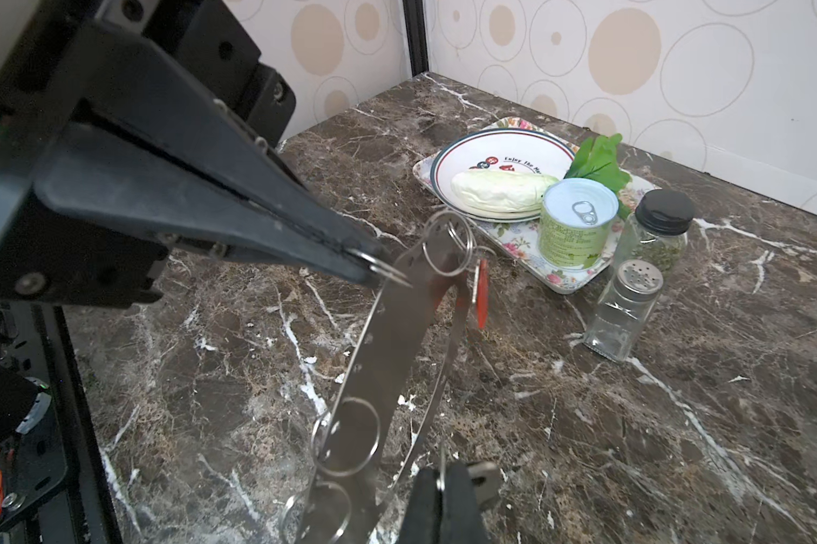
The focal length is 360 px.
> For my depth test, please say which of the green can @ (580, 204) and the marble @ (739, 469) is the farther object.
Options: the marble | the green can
the green can
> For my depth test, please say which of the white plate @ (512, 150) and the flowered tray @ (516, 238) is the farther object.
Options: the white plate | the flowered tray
the white plate
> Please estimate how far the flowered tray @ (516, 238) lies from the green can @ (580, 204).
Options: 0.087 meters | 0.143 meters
0.087 meters
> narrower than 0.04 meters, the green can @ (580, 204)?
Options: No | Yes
No
